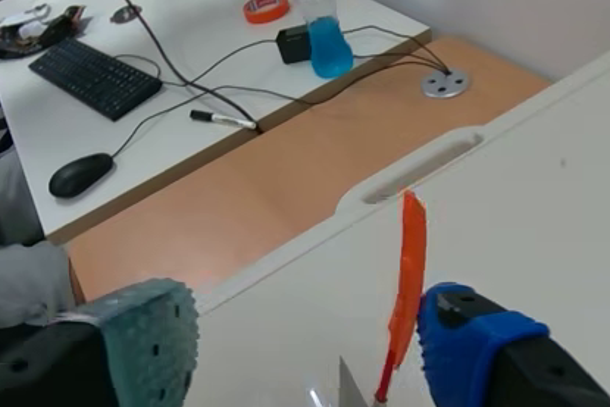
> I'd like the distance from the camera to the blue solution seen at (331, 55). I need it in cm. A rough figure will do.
I'd estimate 92 centimetres.
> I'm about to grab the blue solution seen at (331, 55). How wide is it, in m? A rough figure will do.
Roughly 0.06 metres.
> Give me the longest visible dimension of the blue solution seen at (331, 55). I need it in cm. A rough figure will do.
Roughly 9 centimetres.
